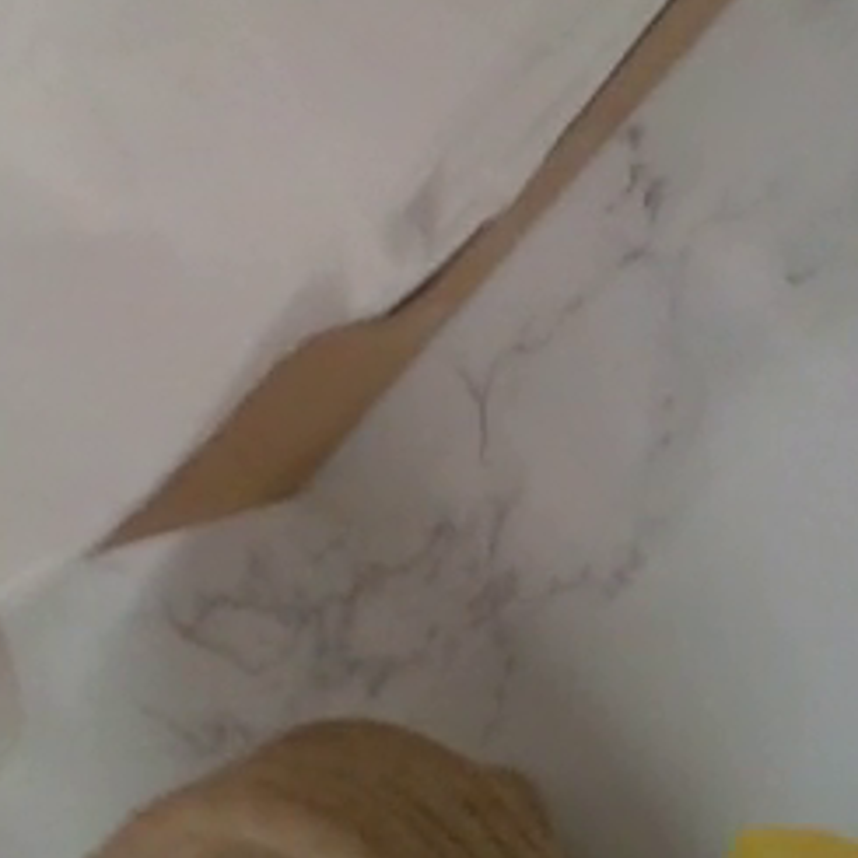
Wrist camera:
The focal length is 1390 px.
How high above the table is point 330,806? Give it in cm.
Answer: 6.8
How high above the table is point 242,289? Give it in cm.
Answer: 4.5
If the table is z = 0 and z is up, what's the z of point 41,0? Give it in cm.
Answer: 4.5
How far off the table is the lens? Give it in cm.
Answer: 22.0
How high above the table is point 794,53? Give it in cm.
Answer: 0.0
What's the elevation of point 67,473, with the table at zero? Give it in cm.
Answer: 5.9
